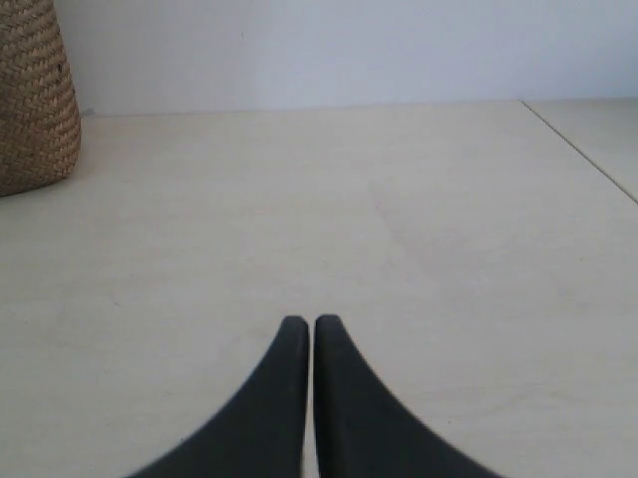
In this photo, of point column 288, row 238 and point column 602, row 121, the one closer to the camera is point column 288, row 238.
Relative to the camera, point column 98, row 414 sits at a depth of 30 cm.
Of point column 235, row 232 and point column 204, row 309, the one sitting further away is point column 235, row 232.
